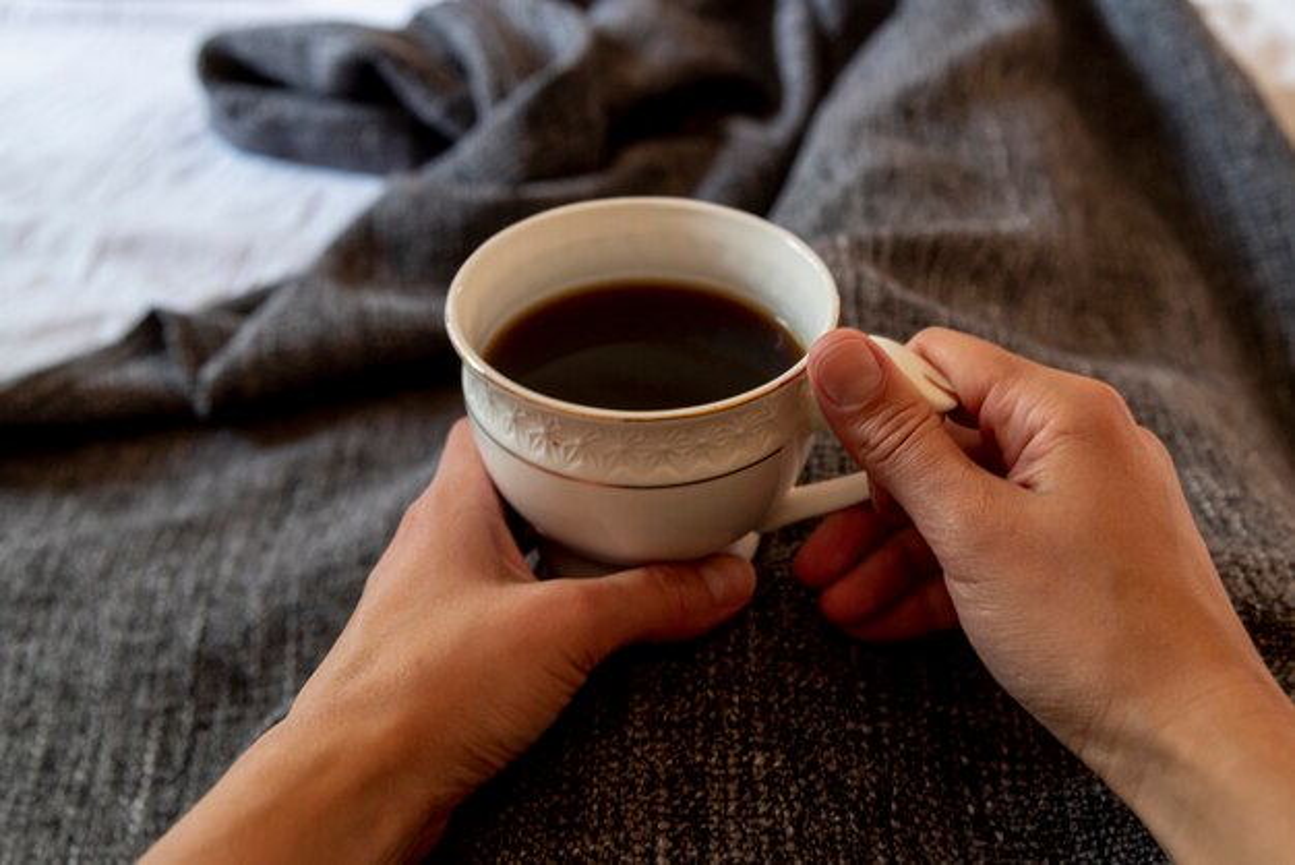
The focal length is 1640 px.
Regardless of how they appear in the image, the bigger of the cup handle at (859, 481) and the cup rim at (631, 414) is the cup rim.
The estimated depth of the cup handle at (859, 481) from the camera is 39 centimetres.
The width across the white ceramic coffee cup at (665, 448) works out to 8 centimetres.
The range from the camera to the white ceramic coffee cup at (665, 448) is 35 centimetres.
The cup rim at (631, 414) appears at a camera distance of 34 centimetres.
